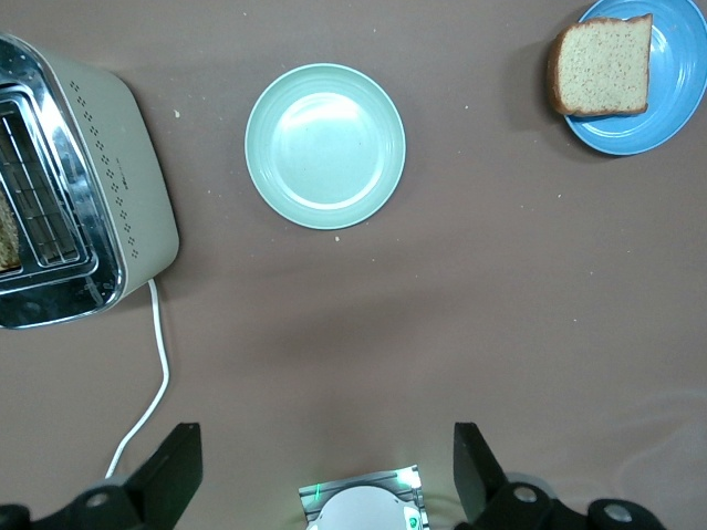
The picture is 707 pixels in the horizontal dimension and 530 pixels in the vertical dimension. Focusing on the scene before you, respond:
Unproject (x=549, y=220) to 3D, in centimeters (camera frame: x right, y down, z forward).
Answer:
(27.6, -6.2, 60.0)

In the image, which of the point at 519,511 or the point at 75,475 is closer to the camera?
the point at 519,511

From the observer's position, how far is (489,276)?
61.5 centimetres

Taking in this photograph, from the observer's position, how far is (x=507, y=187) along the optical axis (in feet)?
1.917

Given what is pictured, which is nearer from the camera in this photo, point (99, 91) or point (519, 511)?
point (519, 511)

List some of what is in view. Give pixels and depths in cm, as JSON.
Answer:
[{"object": "plate", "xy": [676, 94], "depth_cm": 55.4}]

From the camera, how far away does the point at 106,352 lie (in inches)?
23.80

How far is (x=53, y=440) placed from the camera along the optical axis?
0.634 metres

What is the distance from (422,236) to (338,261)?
0.121 m

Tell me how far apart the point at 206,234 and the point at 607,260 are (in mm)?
572

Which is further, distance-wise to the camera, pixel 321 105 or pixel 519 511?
pixel 321 105

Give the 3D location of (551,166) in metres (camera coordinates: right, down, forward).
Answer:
(0.270, -0.134, 0.581)

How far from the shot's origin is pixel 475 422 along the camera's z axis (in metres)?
0.675

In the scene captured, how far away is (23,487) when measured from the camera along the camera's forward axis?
0.651 metres

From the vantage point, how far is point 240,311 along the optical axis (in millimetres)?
603

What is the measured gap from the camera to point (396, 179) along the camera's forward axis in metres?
0.552

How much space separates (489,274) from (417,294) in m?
0.108

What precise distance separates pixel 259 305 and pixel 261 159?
200 millimetres
